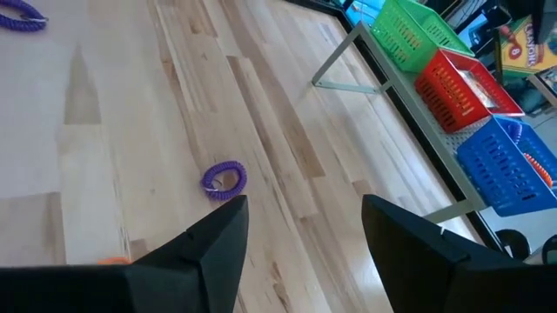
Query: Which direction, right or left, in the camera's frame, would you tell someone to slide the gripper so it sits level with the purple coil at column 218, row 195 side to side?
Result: left
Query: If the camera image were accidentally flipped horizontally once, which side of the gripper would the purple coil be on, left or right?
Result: right
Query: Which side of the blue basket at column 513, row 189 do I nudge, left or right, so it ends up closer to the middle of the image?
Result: right
